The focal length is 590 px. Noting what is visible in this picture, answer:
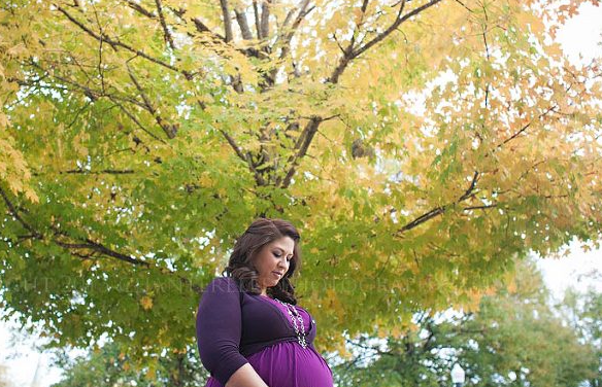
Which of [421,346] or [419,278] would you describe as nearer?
[419,278]

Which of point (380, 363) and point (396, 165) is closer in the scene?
point (396, 165)

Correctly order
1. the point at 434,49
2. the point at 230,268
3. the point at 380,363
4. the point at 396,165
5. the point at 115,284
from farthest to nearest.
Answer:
the point at 380,363 > the point at 396,165 > the point at 115,284 > the point at 434,49 > the point at 230,268

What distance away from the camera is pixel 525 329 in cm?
1826

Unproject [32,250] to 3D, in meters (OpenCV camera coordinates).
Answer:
(-2.77, 0.59, 5.92)

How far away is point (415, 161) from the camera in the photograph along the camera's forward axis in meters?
6.29

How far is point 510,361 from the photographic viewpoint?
56.6 ft

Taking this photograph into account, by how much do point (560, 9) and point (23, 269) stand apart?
594cm

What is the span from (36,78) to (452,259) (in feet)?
15.0

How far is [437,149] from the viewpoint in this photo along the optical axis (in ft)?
21.4

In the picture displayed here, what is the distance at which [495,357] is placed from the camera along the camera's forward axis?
57.3 ft

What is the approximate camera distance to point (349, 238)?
5.51 metres

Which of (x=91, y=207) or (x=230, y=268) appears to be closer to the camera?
(x=230, y=268)

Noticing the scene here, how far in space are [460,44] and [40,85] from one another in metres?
3.73

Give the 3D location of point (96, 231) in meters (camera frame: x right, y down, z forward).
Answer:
(-2.12, 0.39, 6.00)

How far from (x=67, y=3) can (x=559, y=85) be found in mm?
4143

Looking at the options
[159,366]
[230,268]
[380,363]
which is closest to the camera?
[230,268]

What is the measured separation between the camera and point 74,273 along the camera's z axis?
20.5ft

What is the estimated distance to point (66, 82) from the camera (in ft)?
16.7

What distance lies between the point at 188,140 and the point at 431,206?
243 cm

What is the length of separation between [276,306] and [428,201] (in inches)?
152

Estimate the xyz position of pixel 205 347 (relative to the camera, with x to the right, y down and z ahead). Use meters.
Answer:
(-0.33, 0.53, 2.01)

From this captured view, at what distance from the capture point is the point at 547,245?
570cm
